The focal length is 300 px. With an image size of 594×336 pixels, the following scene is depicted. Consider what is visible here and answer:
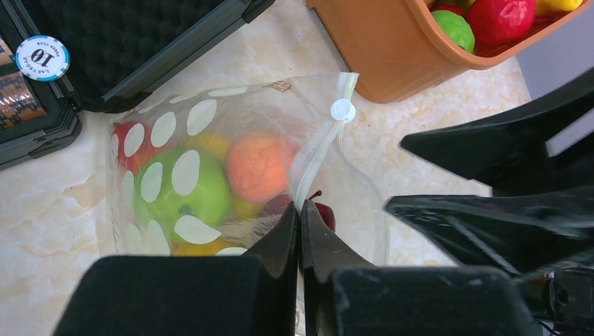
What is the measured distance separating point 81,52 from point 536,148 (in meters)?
0.379

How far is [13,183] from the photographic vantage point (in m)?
0.279

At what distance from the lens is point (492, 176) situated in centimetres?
22.4

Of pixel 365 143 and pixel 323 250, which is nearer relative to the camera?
pixel 323 250

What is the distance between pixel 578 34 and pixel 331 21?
1.693 ft

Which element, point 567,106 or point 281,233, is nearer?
point 281,233

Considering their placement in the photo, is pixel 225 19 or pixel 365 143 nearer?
pixel 225 19

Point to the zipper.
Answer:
(319, 150)

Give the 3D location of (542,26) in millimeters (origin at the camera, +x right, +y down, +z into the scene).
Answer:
(309, -182, 384)

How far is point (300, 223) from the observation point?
11.8 cm

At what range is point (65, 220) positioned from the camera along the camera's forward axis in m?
0.289

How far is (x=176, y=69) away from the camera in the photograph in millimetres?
273

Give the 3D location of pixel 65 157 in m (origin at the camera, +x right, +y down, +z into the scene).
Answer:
(-0.236, -0.010, 0.298)

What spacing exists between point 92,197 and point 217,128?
0.194 metres

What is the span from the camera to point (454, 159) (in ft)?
0.736

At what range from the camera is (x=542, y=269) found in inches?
6.04

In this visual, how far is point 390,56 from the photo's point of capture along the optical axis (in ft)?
1.175
